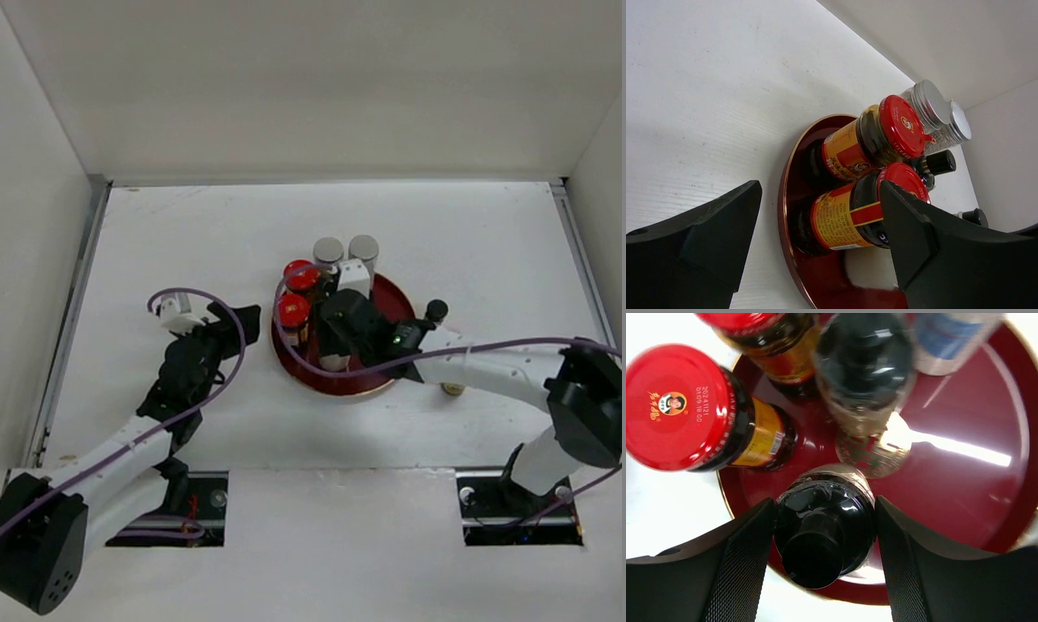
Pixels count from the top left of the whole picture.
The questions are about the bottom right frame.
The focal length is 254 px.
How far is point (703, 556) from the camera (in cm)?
7.0
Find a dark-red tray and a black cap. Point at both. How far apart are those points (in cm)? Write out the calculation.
Dark-red tray: pixel (961, 480), depth ≈ 23.6 cm
Black cap: pixel (822, 535), depth ≈ 10.2 cm
Gap in the image plane ≈ 12.6 cm
Depth gap = 23.6 - 10.2 = 13.4 cm
Total distance = √(gap in the image plane² + depth gap²) = √(12.6² + 13.4²) = 18.4 cm
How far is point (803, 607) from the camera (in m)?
0.258
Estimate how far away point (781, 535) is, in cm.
13.4
